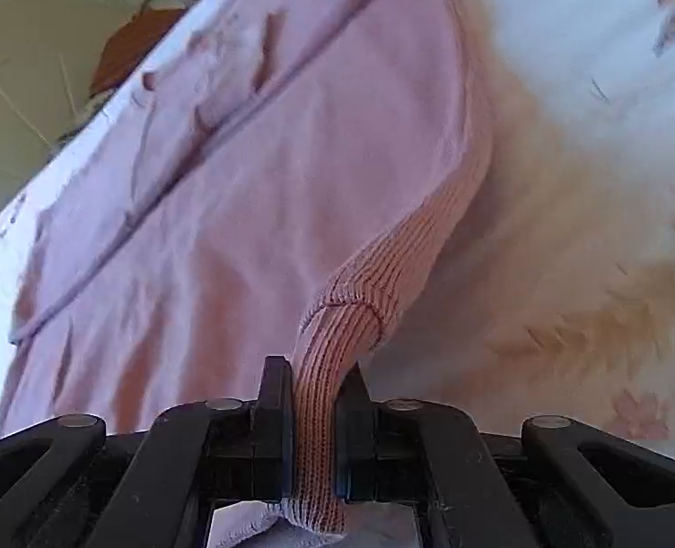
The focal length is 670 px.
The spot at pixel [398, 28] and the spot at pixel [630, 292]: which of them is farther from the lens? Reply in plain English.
Looks like the spot at pixel [398, 28].
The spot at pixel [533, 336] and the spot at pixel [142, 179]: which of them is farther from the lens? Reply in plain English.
Looks like the spot at pixel [142, 179].
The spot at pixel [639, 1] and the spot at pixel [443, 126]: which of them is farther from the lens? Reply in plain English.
Looks like the spot at pixel [443, 126].
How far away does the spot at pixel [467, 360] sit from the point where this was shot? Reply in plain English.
Close to 8.2 in.
